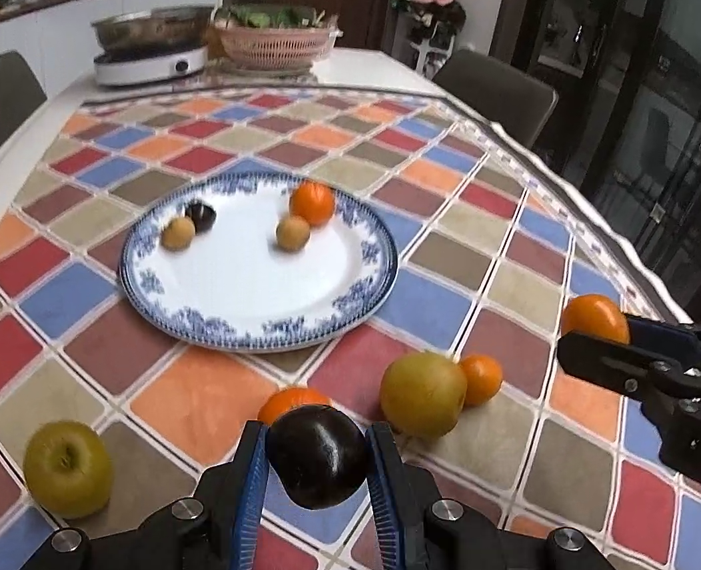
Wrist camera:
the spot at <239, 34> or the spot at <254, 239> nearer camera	the spot at <254, 239>
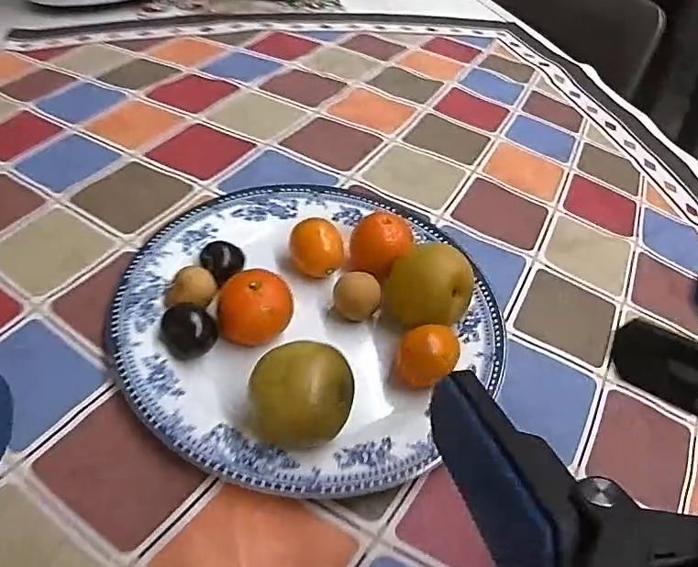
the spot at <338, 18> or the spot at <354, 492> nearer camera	the spot at <354, 492>
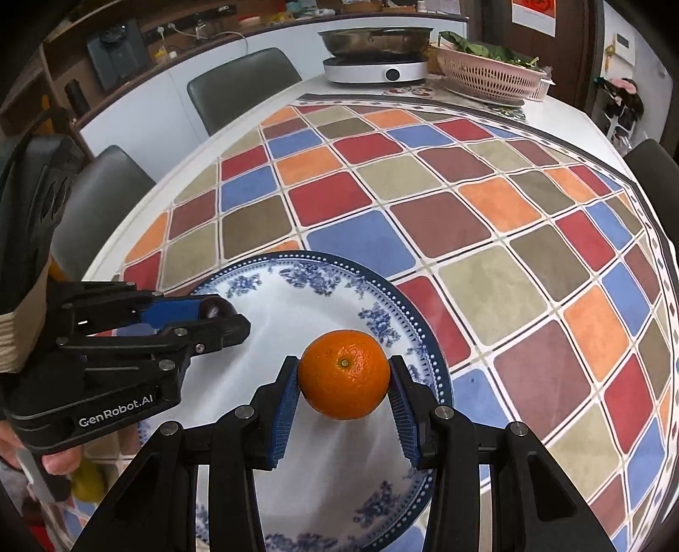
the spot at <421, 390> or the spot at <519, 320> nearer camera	the spot at <421, 390>
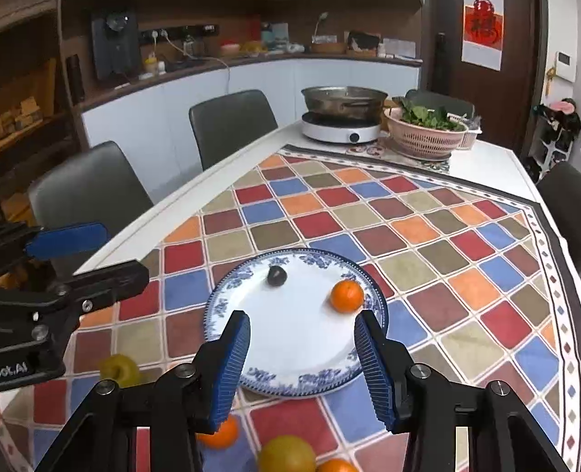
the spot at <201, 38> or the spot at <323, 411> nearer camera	the spot at <323, 411>
